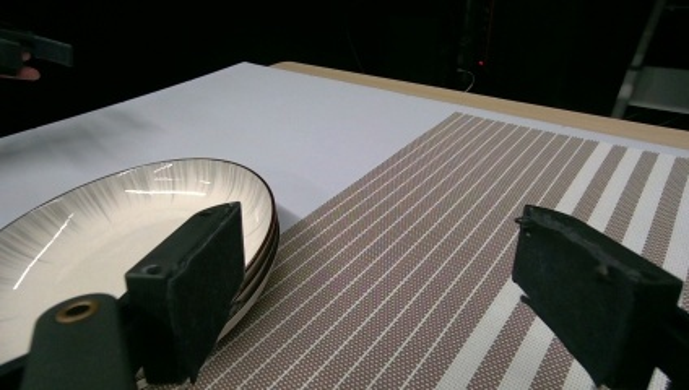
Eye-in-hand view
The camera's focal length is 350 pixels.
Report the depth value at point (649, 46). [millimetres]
Roughly 1274 millimetres.
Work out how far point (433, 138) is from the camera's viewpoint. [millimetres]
Roughly 378 millimetres.
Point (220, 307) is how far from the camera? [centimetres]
Roughly 7.9 centimetres.
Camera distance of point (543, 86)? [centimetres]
Roughly 140.8 centimetres.
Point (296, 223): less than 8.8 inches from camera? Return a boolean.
False
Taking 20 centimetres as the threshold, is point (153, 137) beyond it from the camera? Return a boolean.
True
